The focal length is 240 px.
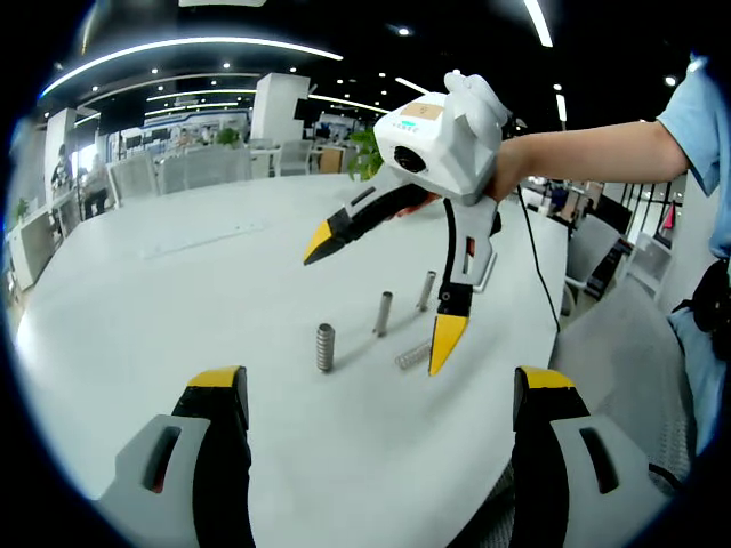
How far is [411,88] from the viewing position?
438.0 cm

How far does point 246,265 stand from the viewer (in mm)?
355

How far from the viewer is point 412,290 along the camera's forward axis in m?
0.368

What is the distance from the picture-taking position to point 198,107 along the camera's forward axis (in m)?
3.652

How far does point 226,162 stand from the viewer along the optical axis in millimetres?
857

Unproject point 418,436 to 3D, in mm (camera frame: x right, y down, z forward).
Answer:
(36, 145, 166)

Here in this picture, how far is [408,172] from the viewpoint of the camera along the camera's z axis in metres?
0.165

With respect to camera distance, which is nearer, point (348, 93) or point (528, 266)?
point (528, 266)

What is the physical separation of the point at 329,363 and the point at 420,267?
0.891ft

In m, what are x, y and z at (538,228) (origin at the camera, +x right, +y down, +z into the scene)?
(0.785, -0.180, 0.972)

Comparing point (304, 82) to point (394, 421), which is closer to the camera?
point (394, 421)

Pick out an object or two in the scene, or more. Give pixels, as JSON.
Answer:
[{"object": "sleeve", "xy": [697, 137]}]

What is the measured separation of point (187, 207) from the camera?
0.570 metres

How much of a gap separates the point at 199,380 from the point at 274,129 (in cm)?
523.7

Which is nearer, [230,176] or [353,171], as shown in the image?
[353,171]

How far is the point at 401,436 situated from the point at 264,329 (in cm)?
18.4

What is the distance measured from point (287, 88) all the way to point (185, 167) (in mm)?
4543

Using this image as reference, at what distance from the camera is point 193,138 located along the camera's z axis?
381.2cm
